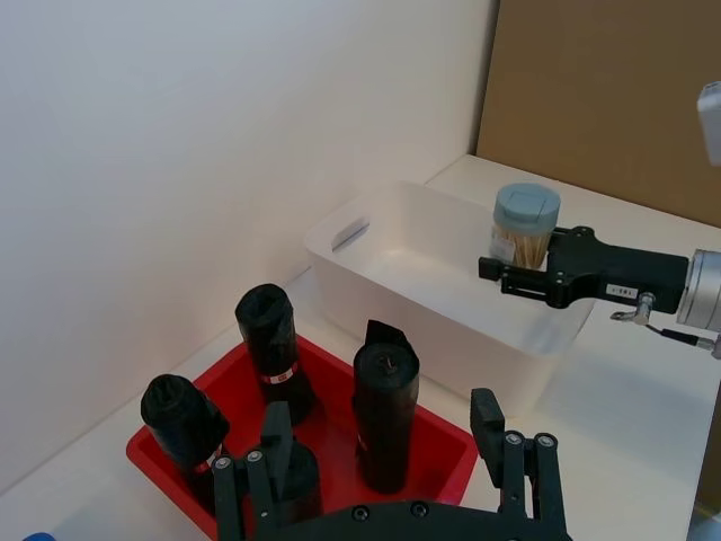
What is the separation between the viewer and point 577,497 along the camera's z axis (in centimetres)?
39.9

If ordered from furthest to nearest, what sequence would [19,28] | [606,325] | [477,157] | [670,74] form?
[477,157], [670,74], [606,325], [19,28]

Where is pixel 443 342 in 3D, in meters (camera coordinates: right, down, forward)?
(0.079, 0.076, 0.436)

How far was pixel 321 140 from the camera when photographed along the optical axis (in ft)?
1.853

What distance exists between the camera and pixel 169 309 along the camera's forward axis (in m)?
0.475

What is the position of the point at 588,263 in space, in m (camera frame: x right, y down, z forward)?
(0.182, -0.001, 0.355)

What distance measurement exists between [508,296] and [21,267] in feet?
1.711

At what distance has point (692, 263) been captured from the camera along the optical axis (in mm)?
329

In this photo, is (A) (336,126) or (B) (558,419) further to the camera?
(A) (336,126)

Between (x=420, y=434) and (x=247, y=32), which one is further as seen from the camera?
(x=247, y=32)

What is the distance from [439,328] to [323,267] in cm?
14.8

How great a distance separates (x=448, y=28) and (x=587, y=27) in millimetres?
224

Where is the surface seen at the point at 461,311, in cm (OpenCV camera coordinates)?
(12.8, 6.1, 57.4)

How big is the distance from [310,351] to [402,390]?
161 mm

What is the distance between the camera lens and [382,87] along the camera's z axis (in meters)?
0.624

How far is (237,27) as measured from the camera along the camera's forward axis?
0.409 metres

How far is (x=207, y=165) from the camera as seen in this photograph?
0.443 metres

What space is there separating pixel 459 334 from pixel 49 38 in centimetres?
39.2

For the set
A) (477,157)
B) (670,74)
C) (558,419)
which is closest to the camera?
(558,419)

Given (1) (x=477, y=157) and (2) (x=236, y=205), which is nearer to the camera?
(2) (x=236, y=205)

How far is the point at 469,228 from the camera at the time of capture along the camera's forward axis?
0.576 m

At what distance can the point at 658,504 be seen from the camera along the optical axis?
1.297 feet

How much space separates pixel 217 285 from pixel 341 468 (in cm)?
24.7
